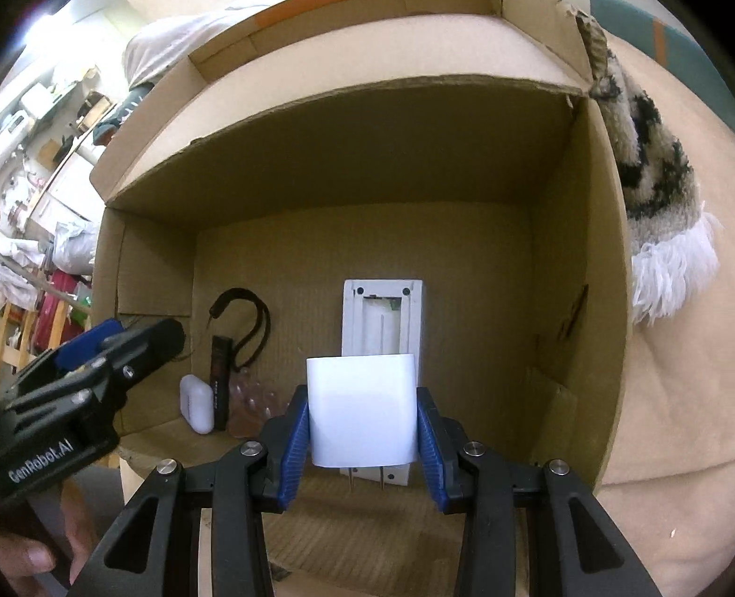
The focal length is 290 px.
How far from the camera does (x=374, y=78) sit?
0.077 m

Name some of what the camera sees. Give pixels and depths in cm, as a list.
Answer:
- strap [220,372]: 20.1 cm
- small white case [196,404]: 18.7 cm
- box [573,287]: 9.1 cm
- white plug adapter [362,409]: 9.6 cm

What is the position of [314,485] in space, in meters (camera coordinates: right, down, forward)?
(-0.032, 0.111, 0.144)

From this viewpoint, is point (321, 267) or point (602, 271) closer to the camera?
point (602, 271)

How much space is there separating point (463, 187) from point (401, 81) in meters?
0.083

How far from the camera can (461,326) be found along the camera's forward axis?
0.524 ft

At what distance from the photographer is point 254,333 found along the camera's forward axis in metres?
0.205

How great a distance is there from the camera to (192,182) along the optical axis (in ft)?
0.448

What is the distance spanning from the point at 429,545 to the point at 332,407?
8.5 cm

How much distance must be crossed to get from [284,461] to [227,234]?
0.681 ft

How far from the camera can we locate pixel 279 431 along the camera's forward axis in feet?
0.266

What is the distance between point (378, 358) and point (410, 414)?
2.4cm

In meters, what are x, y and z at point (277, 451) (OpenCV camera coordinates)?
(-0.026, 0.043, 0.071)

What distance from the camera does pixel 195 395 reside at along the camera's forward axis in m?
0.188

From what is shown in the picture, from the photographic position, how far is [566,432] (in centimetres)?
8.1

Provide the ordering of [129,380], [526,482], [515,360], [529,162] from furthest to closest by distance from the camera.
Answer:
[515,360], [529,162], [129,380], [526,482]

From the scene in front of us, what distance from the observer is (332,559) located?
86 millimetres

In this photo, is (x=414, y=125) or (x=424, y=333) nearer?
(x=414, y=125)
